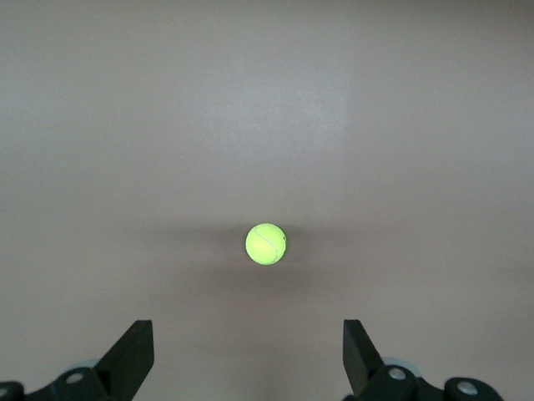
What's the grasp width for the tennis ball seen at (267,245)?
[a] 0.101 m [b] 0.169 m [c] 0.281 m [d] 0.061 m
[d]
Say the depth of the tennis ball seen at (267,245).
[a] 1.674 m [b] 0.240 m [c] 0.876 m [d] 0.459 m
[d]
